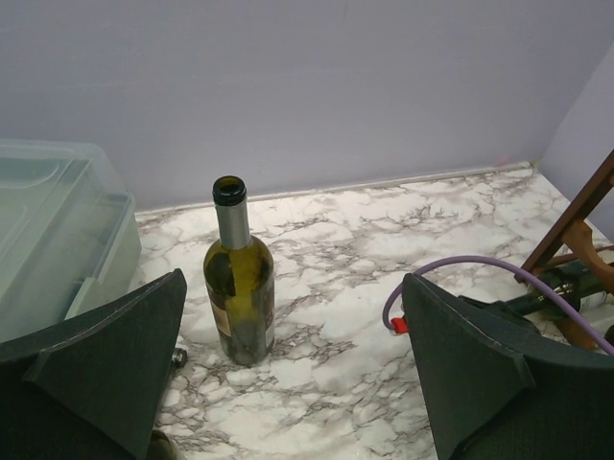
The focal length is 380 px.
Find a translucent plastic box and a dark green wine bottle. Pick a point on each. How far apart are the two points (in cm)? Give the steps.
Translucent plastic box: at (69, 234), depth ≈ 42.1 cm
Dark green wine bottle: at (237, 267), depth ≈ 37.1 cm
Gap across the image ≈ 20.3 cm
Depth gap = 42.1 − 37.1 = 5.0 cm
Total distance = √(gap across the image² + depth gap²) = √(20.3² + 5.0²) = 20.9 cm
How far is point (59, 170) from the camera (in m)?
0.45
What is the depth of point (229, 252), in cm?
36.4
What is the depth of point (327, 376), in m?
0.51
